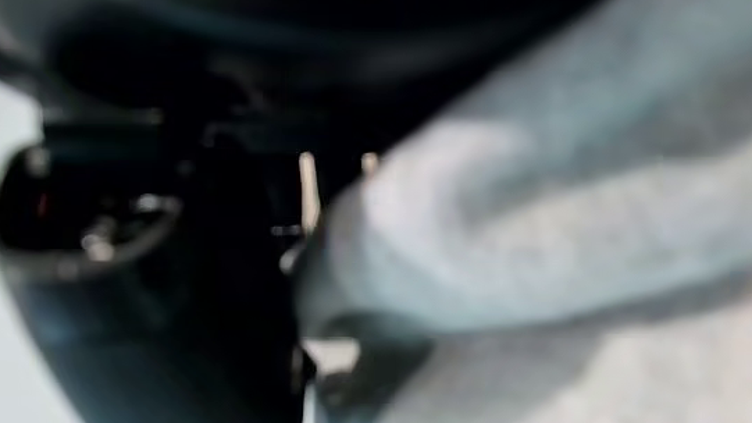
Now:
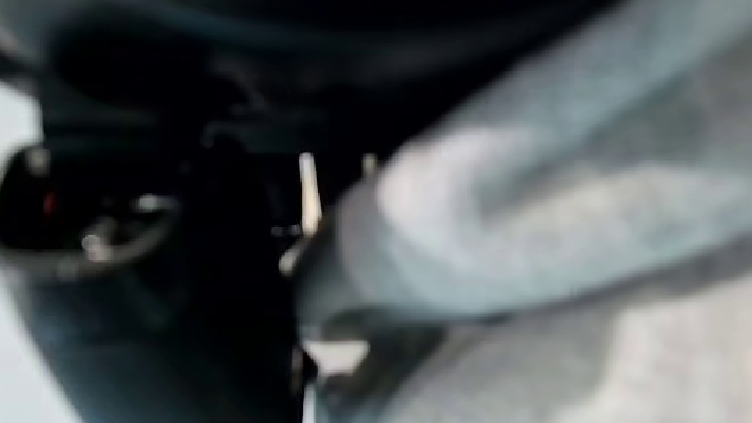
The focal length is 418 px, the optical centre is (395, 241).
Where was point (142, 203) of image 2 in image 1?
on the gripper
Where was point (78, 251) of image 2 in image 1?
on the gripper
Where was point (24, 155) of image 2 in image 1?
on the gripper
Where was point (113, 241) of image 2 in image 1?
on the gripper
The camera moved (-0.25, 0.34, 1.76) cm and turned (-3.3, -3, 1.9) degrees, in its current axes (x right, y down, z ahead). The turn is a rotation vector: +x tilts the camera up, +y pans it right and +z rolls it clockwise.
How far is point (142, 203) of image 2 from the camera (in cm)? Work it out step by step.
Same point in image 1: it moves with the camera, so can't triangulate
Depth ≈ 7.0 cm
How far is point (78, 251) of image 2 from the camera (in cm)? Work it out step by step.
Same point in image 1: it moves with the camera, so can't triangulate
Depth ≈ 7.0 cm
